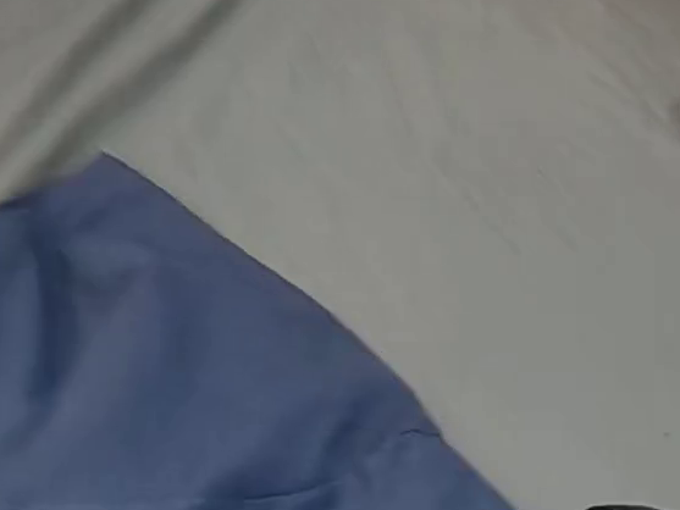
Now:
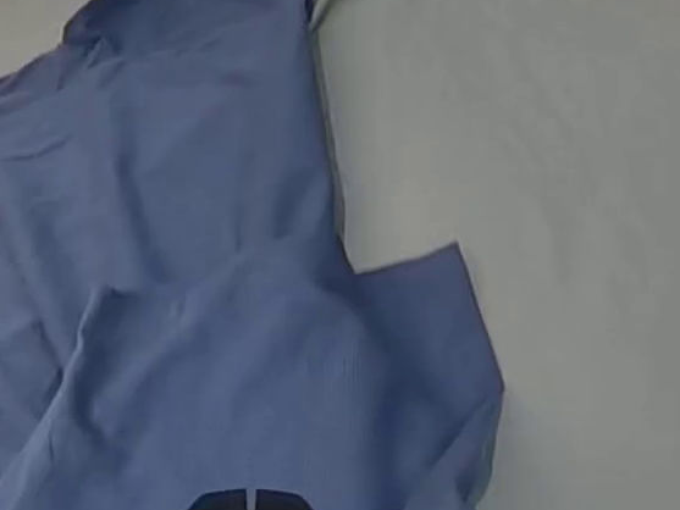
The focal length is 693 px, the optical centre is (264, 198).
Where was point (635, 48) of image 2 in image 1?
[507, 211]
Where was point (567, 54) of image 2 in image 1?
[411, 223]
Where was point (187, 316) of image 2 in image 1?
out of view
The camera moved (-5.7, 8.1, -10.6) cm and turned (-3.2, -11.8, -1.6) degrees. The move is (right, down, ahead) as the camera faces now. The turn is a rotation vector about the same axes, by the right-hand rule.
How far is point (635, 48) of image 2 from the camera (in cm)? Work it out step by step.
In image 1: (507, 211)
Lens distortion: too large to triangulate
Depth by eye ≈ 35.7 cm
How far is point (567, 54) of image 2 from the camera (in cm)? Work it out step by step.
In image 1: (411, 223)
Lens distortion: too large to triangulate
Depth by eye ≈ 37.2 cm
